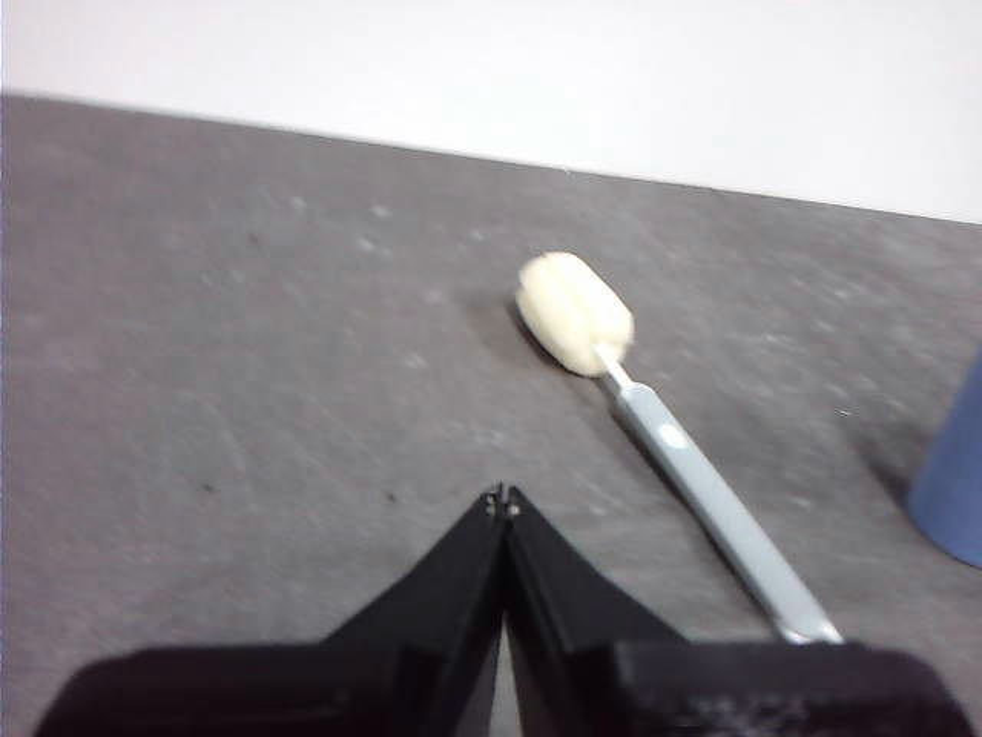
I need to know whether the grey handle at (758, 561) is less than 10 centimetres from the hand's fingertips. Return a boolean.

False

